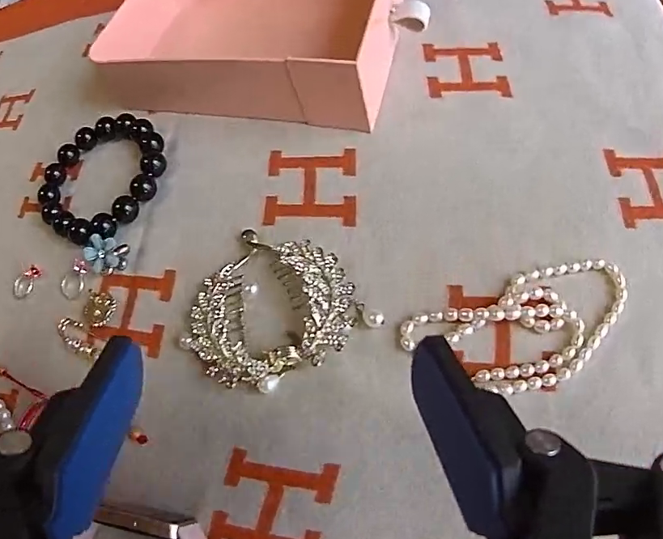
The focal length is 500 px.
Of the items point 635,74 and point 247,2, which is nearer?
point 635,74

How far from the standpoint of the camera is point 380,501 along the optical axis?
0.178 meters

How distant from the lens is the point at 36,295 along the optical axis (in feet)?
0.806

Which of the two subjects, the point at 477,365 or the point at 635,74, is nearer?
the point at 477,365

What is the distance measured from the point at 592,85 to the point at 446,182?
10.8 cm

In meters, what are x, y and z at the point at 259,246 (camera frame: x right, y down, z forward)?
(-0.033, -0.011, 0.227)

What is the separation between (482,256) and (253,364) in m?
0.108

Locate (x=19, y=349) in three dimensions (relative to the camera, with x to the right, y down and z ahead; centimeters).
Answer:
(-17.0, 4.9, 23.3)

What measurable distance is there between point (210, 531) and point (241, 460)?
0.035 meters

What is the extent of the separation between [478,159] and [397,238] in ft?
0.190

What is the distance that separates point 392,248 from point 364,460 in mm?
92

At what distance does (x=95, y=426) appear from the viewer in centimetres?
8.3

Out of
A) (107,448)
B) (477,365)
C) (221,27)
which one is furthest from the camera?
(221,27)

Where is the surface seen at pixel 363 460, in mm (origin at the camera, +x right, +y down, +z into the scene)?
(14, 75, 185)

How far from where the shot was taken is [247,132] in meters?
0.263

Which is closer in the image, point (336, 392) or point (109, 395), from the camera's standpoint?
point (109, 395)

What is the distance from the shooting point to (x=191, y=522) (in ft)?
0.584

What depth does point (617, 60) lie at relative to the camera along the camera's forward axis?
0.236 meters

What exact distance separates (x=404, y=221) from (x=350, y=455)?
10.5 centimetres

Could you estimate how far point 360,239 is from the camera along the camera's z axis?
0.224m

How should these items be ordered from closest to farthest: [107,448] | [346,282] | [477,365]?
[107,448] → [477,365] → [346,282]

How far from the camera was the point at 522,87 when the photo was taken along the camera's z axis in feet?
0.791

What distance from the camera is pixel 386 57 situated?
0.249 meters
